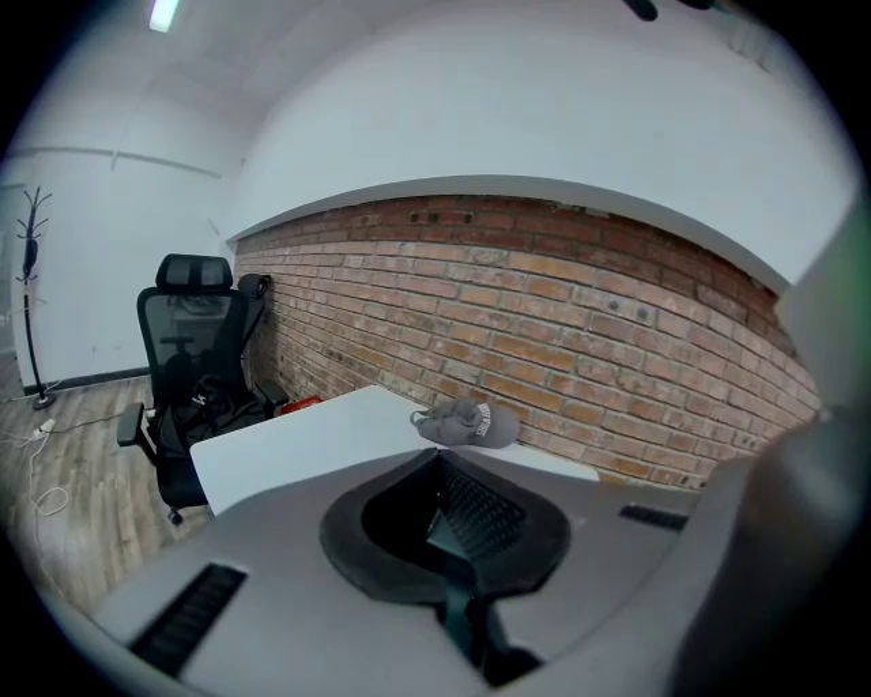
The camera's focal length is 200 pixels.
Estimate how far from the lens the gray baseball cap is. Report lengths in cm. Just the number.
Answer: 48.4
